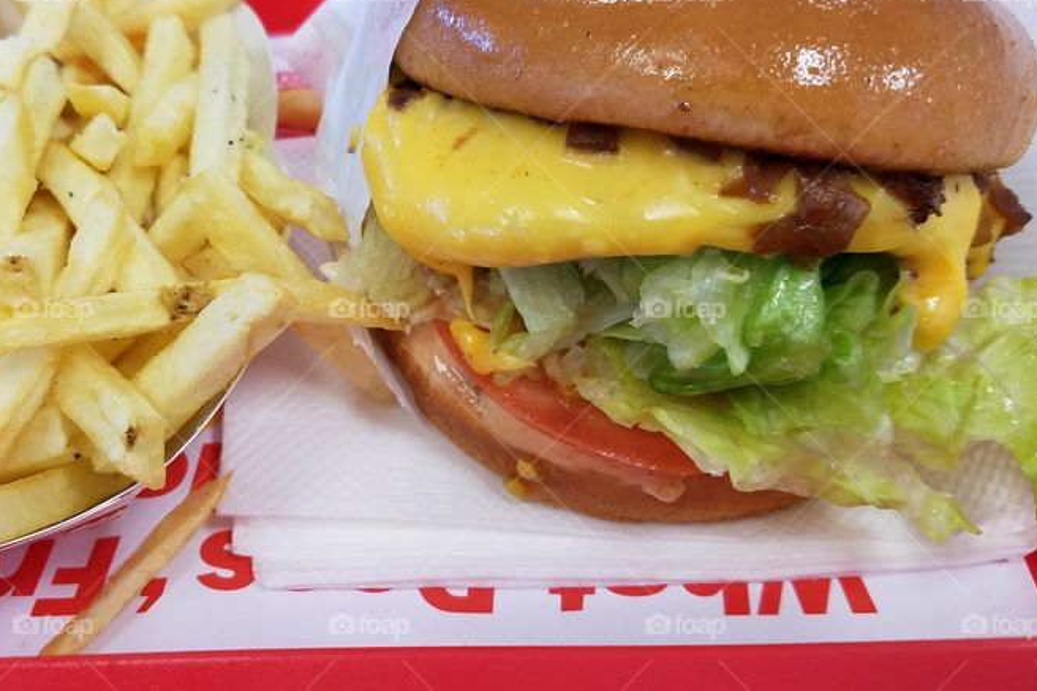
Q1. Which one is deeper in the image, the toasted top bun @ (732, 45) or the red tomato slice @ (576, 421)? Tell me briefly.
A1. The red tomato slice is the more distant one.

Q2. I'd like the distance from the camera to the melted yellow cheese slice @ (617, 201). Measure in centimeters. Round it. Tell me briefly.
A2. 20 centimeters.

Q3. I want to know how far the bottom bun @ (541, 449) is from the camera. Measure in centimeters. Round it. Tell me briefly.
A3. Close to 23 centimeters.

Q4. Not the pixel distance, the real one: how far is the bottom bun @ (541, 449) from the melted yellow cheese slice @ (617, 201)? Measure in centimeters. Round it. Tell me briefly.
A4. It comes to 5 centimeters.

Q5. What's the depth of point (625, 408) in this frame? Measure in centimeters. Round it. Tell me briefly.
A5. About 22 centimeters from the camera.

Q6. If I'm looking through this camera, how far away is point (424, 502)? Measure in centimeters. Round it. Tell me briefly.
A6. It's 24 centimeters away.

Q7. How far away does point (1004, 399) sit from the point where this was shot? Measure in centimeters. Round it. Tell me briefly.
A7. Estimated at 22 centimeters.

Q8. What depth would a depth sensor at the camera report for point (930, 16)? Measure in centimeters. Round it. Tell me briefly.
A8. 19 centimeters, roughly.

